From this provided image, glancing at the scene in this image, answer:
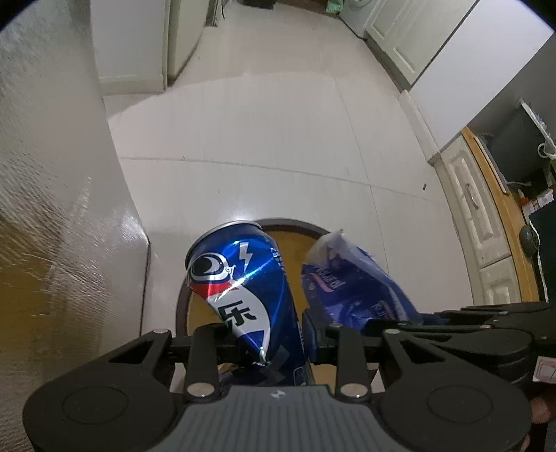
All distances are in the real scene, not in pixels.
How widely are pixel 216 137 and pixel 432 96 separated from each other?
0.99 m

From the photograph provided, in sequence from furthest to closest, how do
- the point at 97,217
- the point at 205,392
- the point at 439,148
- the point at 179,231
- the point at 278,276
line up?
the point at 439,148 → the point at 179,231 → the point at 97,217 → the point at 278,276 → the point at 205,392

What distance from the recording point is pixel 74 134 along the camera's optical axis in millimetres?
135

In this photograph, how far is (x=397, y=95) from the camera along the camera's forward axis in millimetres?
1125

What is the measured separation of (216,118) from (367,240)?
574 mm

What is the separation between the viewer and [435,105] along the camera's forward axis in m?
0.86

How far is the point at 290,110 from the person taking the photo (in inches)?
31.36

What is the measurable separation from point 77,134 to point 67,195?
1.92 inches

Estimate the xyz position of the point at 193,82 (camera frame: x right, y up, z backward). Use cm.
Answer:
(-29.8, 60.4, -73.6)

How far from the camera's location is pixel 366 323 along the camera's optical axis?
0.21 m

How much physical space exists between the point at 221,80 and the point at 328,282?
2.904ft

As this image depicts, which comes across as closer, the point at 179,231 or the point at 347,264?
the point at 347,264

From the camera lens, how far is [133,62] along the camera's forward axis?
546 millimetres

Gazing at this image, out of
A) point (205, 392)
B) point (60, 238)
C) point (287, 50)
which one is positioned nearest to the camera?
point (205, 392)

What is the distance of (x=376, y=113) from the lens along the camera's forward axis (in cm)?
96.1

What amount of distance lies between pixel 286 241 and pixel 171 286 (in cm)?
29.0

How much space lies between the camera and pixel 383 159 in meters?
0.84

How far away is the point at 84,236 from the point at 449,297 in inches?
36.22

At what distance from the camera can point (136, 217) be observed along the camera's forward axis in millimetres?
382

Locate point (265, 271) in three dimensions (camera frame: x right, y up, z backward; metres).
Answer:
(-0.005, -0.007, -0.113)

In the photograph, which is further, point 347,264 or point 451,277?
point 451,277

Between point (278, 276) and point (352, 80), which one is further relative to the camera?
point (352, 80)

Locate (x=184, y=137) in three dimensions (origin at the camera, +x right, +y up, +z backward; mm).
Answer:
(-262, 326, -641)
